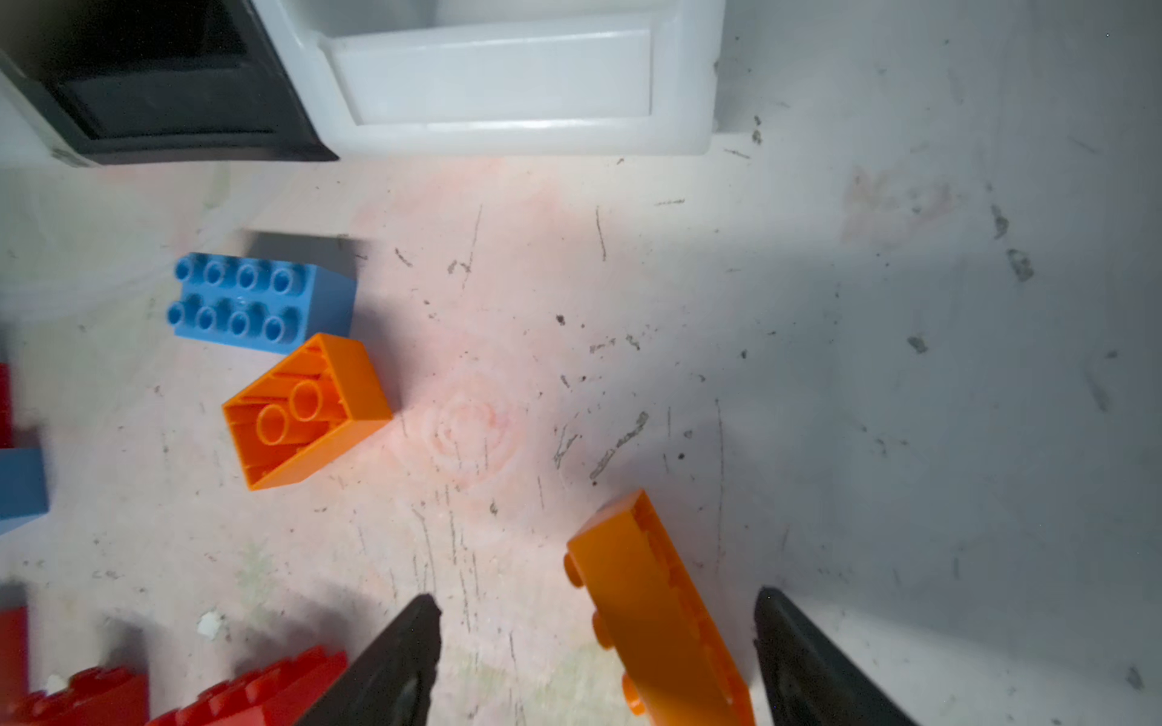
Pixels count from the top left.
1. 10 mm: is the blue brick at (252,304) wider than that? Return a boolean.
true
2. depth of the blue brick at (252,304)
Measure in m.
approximately 0.158 m
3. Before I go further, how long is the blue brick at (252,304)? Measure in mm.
approximately 67 mm
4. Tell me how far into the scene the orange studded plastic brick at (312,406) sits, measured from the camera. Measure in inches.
approximately 5.9 in
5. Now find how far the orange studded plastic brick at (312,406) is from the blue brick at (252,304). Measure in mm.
approximately 48 mm
